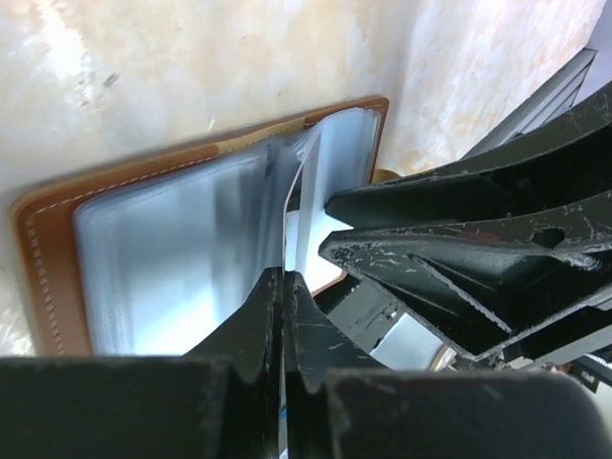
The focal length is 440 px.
For point (x=514, y=44) versus point (x=333, y=80), the deeper object is point (x=514, y=44).
From the look of it, point (x=405, y=143) is 10 in from the camera.
The distance from the camera to point (x=598, y=225) is 5 in.
